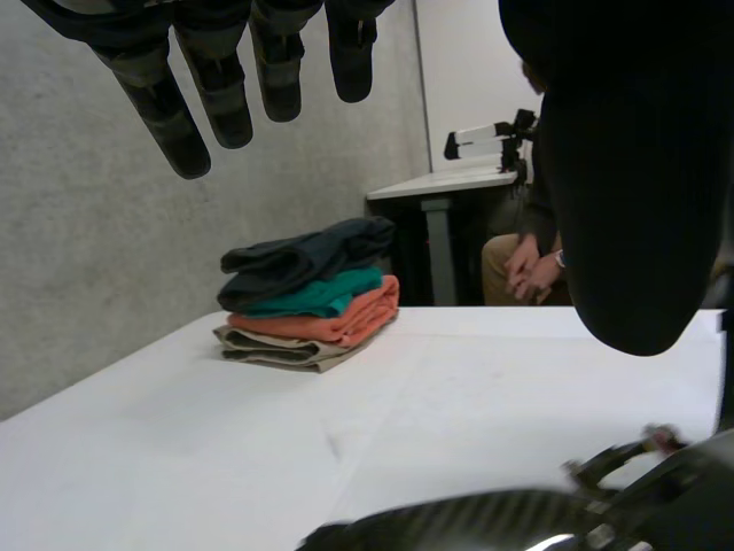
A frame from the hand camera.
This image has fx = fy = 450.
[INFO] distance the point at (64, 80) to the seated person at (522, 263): 1.15m.
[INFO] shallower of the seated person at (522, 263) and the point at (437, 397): The point at (437, 397).
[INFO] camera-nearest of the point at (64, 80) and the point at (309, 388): The point at (309, 388).
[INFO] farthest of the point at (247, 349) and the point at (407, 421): The point at (247, 349).
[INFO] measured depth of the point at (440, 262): 1.84m.
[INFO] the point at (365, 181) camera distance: 1.87m.
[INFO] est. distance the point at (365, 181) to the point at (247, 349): 1.32m.
